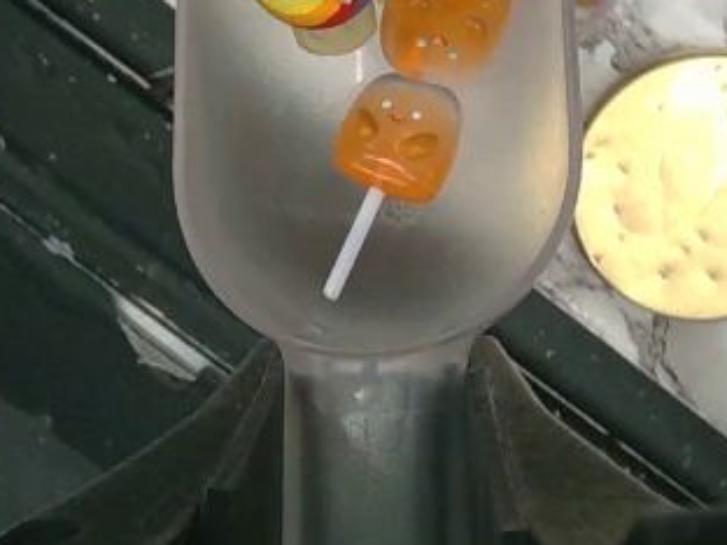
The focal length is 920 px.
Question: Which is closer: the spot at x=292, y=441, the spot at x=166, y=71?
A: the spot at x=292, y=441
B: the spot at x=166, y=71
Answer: A

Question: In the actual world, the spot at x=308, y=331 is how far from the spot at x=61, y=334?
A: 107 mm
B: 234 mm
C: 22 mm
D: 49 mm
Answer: B

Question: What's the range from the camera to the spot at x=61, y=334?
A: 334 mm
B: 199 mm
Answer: A

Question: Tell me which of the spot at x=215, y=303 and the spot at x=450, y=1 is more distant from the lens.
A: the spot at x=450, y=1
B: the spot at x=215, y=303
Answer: B

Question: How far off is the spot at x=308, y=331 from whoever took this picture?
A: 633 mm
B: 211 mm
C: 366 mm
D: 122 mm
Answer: D

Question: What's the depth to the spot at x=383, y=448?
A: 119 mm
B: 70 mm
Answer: A

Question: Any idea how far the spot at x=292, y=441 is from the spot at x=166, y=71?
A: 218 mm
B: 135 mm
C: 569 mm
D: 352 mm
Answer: A

